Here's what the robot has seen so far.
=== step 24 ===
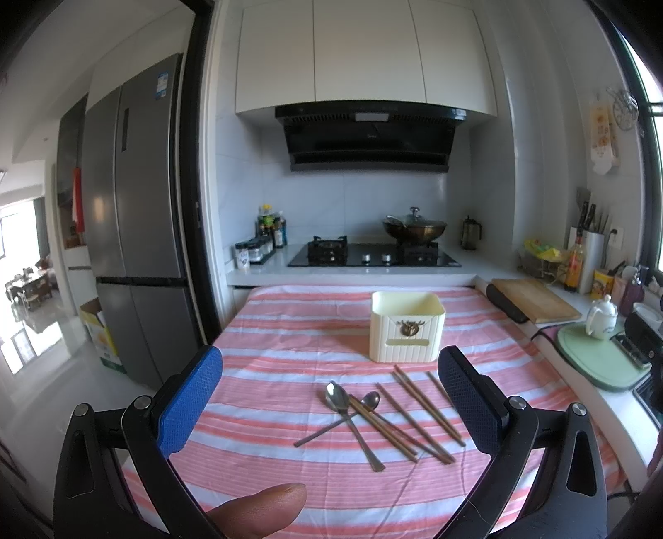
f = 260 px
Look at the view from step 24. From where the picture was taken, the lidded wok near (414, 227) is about 41.8 inches away.
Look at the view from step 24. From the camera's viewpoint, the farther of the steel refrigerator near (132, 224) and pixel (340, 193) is pixel (340, 193).
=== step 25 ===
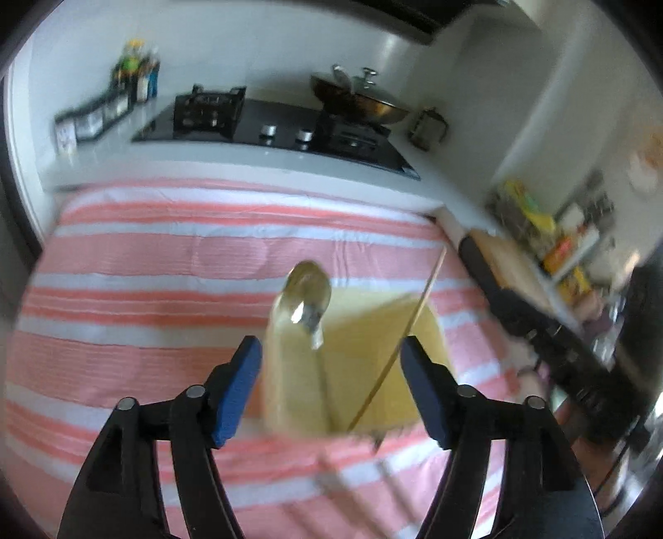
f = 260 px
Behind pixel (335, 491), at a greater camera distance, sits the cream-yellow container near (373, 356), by 3.8 inches.
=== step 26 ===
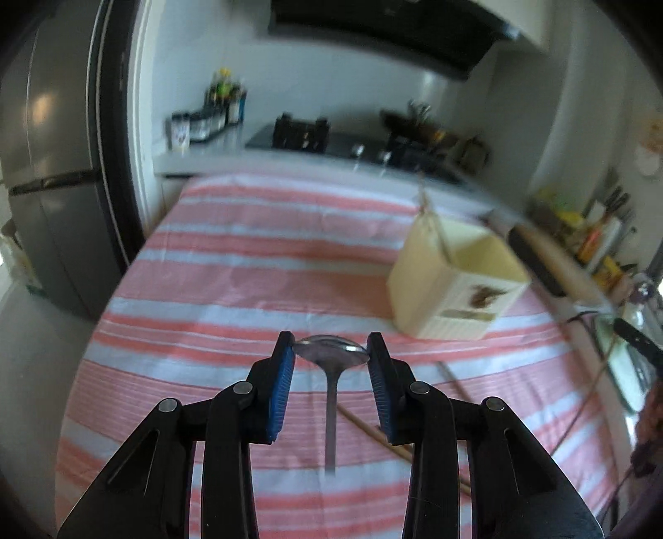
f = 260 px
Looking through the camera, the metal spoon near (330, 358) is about 4.7 inches away.
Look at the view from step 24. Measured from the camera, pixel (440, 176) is 52.8 inches away.
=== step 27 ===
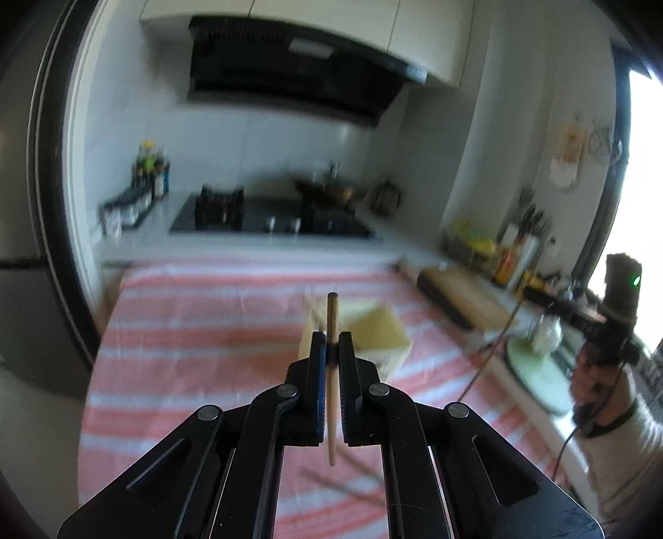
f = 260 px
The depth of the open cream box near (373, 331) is 19.2 inches.
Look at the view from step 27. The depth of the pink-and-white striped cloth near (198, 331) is 18.3 inches.
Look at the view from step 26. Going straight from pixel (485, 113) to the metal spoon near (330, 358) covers 55.3 inches.
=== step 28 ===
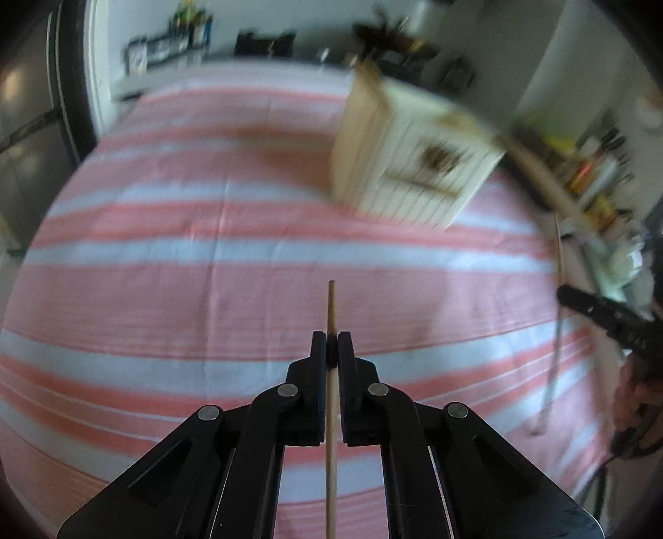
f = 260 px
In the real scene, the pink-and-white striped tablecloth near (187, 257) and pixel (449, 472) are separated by 9.1 inches, point to point.
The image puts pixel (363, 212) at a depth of 10.7 inches.
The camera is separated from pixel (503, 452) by 1.6 inches.
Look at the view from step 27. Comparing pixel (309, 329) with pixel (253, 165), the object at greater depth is pixel (253, 165).
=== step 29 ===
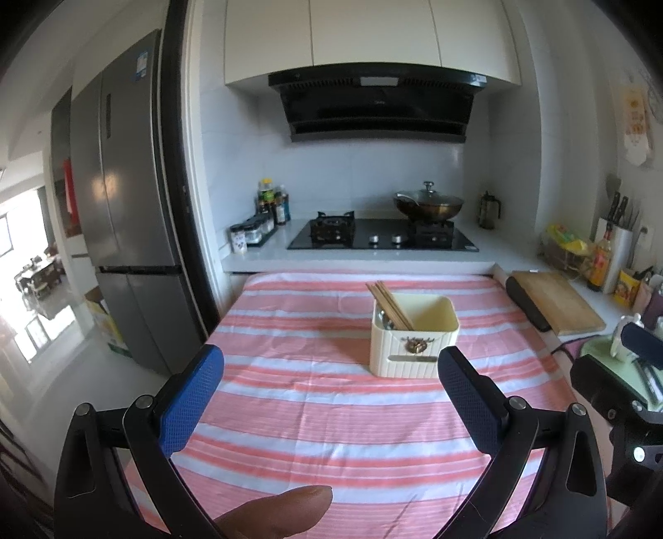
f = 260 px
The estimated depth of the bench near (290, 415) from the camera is 16.0 inches.
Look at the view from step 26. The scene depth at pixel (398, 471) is 7.6 inches.
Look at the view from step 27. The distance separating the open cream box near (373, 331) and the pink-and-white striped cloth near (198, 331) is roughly 13.9 inches.
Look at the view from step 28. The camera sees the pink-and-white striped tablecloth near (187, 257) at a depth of 7.9 inches.
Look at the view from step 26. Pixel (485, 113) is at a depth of 36.2 inches.
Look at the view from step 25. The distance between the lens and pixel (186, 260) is 13.0 inches.
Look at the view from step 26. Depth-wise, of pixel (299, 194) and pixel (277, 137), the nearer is pixel (299, 194).
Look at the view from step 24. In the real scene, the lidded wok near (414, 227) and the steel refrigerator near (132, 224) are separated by 51.2 inches, point to point.
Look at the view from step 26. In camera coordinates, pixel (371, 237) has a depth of 19.3 inches.
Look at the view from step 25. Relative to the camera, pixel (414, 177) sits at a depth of 25.6 inches.
